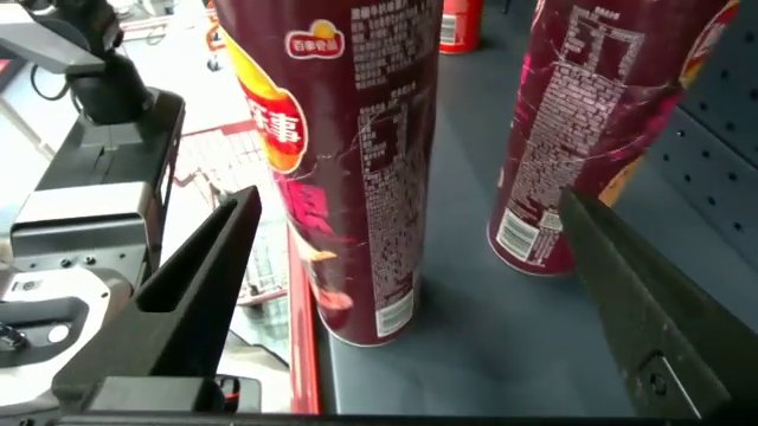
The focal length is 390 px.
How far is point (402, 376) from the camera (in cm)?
21.8
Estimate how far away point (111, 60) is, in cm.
50.3
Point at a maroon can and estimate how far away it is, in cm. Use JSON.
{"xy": [617, 52], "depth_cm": 15.2}
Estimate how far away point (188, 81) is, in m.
2.178
